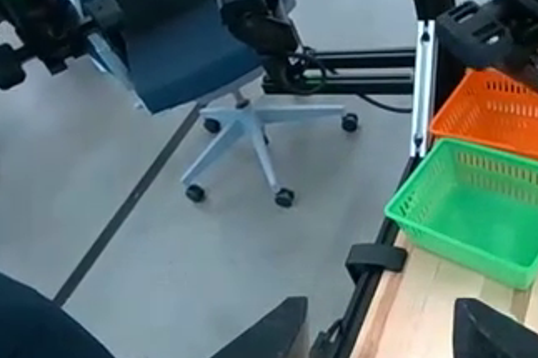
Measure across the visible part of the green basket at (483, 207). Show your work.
True size ≈ 11.7 cm
Opposite edges: (458, 262), (506, 153)
Size in pixels = sqrt((506 - 458)^2 + (262 - 153)^2) = 119 px
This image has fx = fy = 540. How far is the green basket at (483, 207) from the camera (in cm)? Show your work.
Distance = focal length * true size / size in pixels = 540 * 11.7 / 119 = 53.1 cm
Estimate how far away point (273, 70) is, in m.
0.767
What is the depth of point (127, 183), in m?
2.234
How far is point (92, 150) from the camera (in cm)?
246.8
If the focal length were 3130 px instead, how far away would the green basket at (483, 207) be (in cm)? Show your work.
Distance = focal length * true size / size in pixels = 3130 * 11.7 / 119 = 307.7 cm
